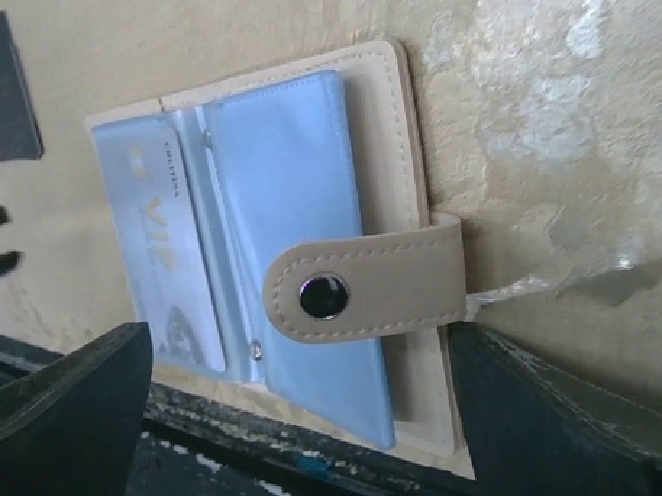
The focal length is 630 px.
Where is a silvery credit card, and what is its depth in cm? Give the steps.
Position in the image: (135, 144)
Endpoints: (130, 119), (191, 362)
Apparent size = √((191 - 130)² + (362 - 119)²) = 251 px
Real size ≈ 9.0 cm
Depth = focal length × real size / apparent size = 630 × 9.0 / 251 = 22.6 cm
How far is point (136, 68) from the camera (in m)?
0.225
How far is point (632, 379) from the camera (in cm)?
12.4
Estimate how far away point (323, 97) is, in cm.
14.6
